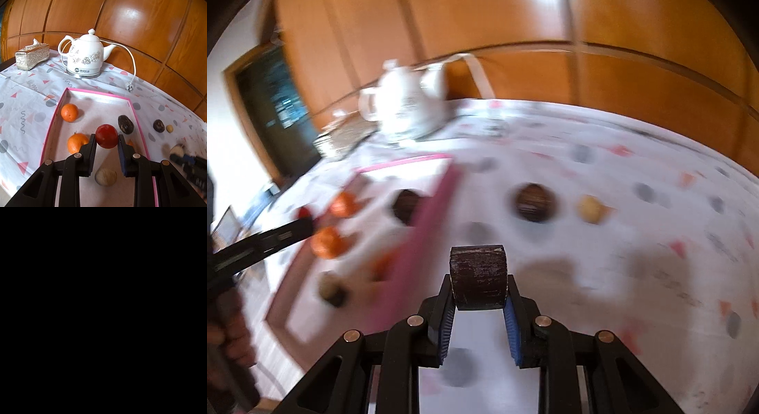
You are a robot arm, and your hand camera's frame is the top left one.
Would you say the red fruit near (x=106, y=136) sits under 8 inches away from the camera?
yep
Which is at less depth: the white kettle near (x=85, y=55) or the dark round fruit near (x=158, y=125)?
dark round fruit
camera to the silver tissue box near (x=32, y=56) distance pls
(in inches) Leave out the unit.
12.7
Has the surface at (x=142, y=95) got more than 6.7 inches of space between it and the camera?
yep
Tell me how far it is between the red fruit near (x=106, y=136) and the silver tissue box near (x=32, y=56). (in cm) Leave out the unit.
47.1
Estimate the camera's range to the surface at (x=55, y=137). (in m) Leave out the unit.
0.167
